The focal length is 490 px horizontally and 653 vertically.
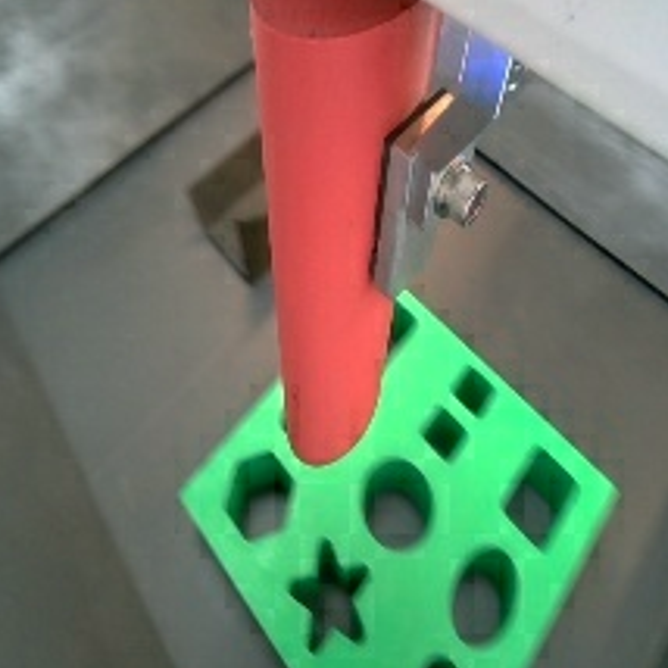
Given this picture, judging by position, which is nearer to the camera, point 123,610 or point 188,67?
point 123,610

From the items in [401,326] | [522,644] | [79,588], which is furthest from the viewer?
[401,326]

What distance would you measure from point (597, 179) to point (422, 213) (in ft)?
1.60

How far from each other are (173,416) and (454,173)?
38.9cm

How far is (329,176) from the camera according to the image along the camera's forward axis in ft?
0.38

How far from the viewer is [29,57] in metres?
0.53

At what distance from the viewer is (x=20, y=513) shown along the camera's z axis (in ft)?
1.19

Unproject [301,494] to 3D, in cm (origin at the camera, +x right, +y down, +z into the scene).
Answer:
(-2.5, 9.0, 36.6)

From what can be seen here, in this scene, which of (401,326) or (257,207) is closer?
(401,326)

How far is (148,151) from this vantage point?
1.974 ft

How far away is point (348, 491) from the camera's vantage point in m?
0.37

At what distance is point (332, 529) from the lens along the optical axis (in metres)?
0.36

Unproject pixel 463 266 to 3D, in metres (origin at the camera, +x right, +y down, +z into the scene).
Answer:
(0.135, -0.053, 0.516)

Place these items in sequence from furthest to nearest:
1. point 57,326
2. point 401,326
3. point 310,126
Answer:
point 57,326 > point 401,326 > point 310,126

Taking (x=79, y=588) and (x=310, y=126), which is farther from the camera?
(x=79, y=588)

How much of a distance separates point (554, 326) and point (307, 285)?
0.41 metres

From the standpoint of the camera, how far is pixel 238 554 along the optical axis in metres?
0.35

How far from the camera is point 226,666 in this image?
36.4 cm

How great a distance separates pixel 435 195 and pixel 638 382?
1.409 feet

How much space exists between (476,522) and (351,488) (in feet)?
0.30

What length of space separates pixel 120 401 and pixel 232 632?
194 millimetres

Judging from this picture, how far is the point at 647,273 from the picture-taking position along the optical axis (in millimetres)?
498

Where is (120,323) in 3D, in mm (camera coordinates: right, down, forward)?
(-220, -8, 494)
